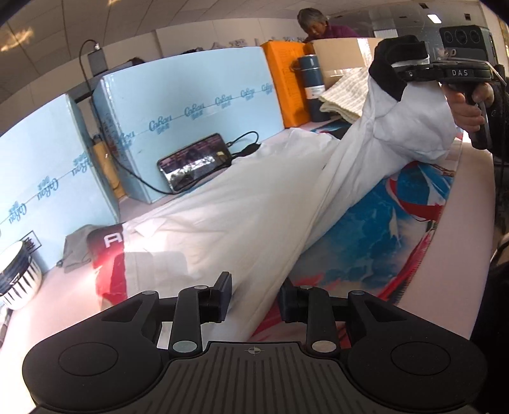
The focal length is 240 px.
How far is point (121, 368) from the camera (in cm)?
4.6
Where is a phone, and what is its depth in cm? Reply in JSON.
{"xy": [198, 160], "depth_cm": 47.1}
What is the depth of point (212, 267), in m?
0.21
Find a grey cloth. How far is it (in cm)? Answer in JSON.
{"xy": [76, 255], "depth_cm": 30.5}
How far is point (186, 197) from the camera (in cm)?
36.3
